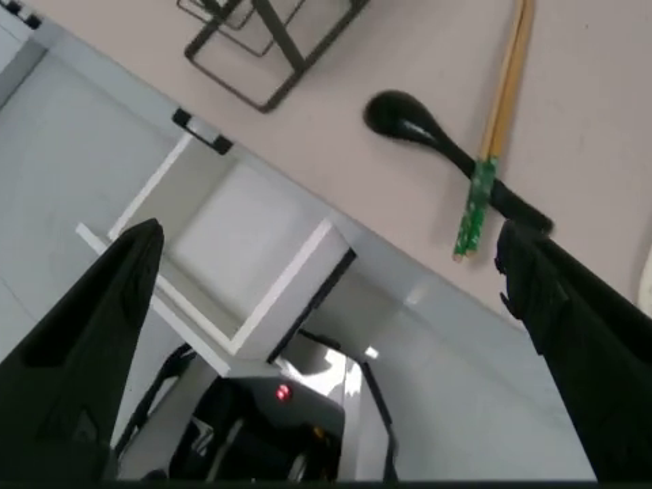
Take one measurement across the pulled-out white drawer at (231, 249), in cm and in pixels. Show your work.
Real size ≈ 31.9 cm
Edges: (155, 173), (298, 316)
Apparent size = √((298 − 155)² + (316 − 173)²) = 202 px
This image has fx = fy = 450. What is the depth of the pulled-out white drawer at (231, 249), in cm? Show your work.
Distance from the camera = focal length × real size ÷ apparent size = 450 × 31.9 ÷ 202 = 71.1 cm
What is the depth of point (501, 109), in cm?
30.3
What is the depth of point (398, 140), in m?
0.328
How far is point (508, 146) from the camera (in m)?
0.304
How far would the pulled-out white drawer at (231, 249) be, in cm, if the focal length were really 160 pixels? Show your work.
Distance from the camera = focal length × real size ÷ apparent size = 160 × 31.9 ÷ 202 = 25.3 cm
